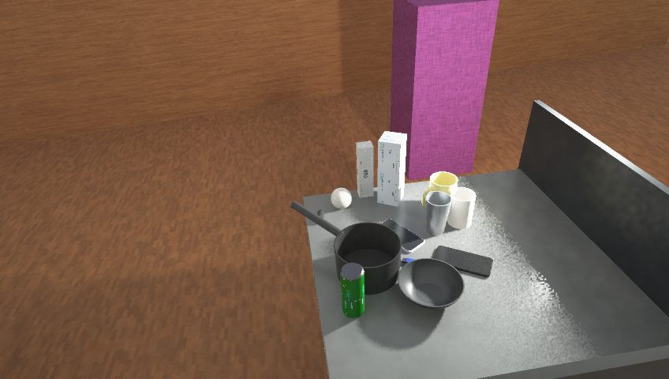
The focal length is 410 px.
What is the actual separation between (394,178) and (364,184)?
0.380ft

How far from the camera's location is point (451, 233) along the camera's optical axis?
1198 millimetres

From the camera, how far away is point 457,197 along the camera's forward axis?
48.37 inches

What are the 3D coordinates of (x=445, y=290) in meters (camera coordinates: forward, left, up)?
(1.019, -0.273, -0.247)

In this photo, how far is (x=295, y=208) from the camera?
114.5cm

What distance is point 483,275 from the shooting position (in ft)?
3.45

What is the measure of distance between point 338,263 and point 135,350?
1213 millimetres

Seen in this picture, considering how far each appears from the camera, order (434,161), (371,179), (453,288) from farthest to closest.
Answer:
1. (434,161)
2. (371,179)
3. (453,288)

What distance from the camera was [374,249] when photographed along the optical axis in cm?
115.3

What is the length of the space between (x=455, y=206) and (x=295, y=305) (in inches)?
39.60

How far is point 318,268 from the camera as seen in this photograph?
111.1 cm

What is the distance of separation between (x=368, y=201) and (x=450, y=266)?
39.3 cm

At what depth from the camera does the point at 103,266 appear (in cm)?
217.2

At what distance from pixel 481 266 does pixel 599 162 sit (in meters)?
0.41

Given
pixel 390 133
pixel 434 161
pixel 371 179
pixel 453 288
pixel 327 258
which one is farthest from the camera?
pixel 434 161

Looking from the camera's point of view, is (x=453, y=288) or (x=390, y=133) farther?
(x=390, y=133)

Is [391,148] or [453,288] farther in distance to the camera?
[391,148]

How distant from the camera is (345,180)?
2728 millimetres

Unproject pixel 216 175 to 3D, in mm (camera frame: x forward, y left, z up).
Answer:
(2864, 816, 95)

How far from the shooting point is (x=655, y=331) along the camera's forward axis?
899mm

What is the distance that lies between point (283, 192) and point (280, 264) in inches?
25.56

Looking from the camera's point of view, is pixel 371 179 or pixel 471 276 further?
pixel 371 179

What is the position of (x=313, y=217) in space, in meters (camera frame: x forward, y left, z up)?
(1.118, 0.056, -0.076)
